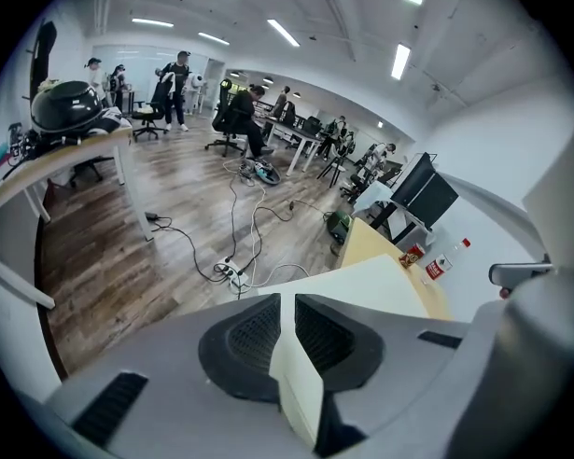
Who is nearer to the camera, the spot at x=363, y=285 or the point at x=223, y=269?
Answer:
spot at x=363, y=285
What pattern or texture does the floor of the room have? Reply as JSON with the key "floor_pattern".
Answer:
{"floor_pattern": "wood-grain planks"}
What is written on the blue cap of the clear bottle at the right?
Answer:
The bottle's cap is red, not blue.
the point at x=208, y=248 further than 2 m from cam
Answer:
nope
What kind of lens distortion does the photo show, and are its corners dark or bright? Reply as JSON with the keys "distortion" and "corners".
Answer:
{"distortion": "fisheye", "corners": "dark"}
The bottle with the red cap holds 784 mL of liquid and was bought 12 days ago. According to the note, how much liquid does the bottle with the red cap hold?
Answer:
784 mL
